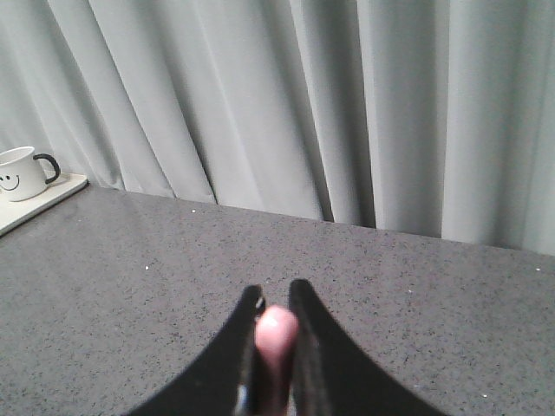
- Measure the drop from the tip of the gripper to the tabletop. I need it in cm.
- 24.5cm
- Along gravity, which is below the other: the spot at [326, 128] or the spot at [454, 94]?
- the spot at [326, 128]
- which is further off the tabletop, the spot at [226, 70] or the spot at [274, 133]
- the spot at [226, 70]
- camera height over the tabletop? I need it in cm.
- 32.8cm
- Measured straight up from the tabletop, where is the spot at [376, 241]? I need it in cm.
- 0.0cm
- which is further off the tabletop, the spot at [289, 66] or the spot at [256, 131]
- the spot at [289, 66]
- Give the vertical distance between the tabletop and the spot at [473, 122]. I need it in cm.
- 14.8cm
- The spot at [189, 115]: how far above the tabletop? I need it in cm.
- 15.4cm
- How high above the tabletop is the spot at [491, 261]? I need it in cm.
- 0.0cm
